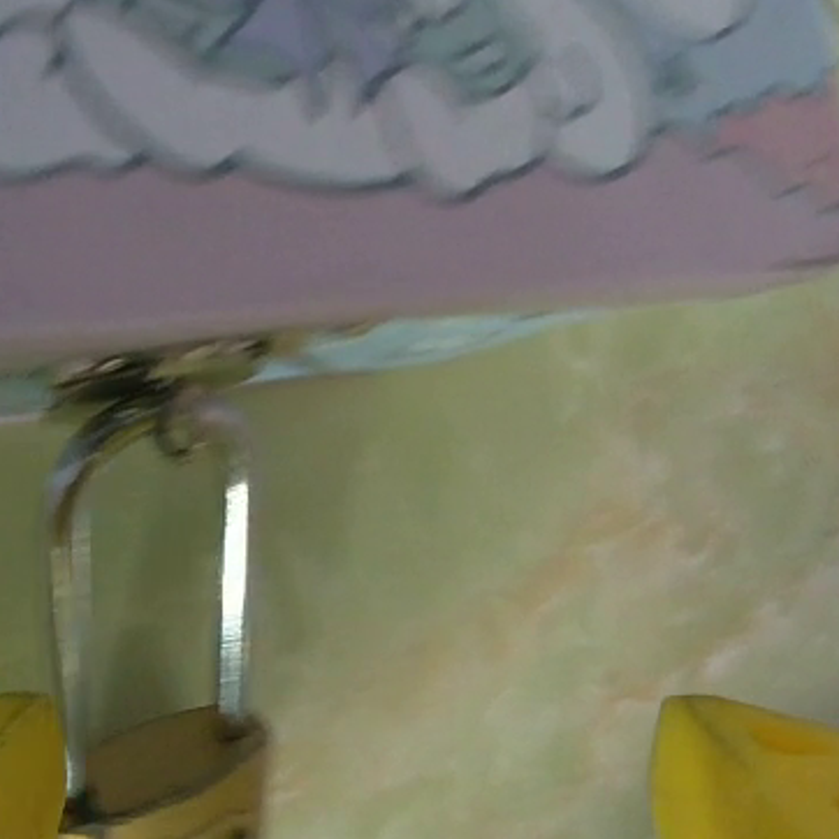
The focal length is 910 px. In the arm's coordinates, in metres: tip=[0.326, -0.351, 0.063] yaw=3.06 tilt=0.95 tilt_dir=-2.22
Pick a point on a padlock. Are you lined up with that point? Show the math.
Padlock: at (163, 826)
Spot straight below the gripper: (167, 665)
Gap right in the picture ≈ -0.009 m
Gap up in the picture ≈ -0.017 m
Picture right, in the arm's axes = (cos(yaw), sin(yaw)) = (cos(3.06), sin(3.06)) = (-0.997, 0.082)
Picture up, in the arm's axes = (-sin(yaw), cos(yaw)) = (-0.082, -0.997)
Move = gap right * picture right + gap up * picture up = -0.009 * (-0.997, 0.082) + (-0.017) * (-0.082, -0.997) = (0.010, 0.016) m
New position = tip + move = (0.326, -0.351) + (0.010, 0.016) = (0.336, -0.335) m
Distance to move = sqrt(0.010^2 + 0.016^2) = 0.019 m
Lined up (within 0.02 m)? 0.019 < 0.02, so yes
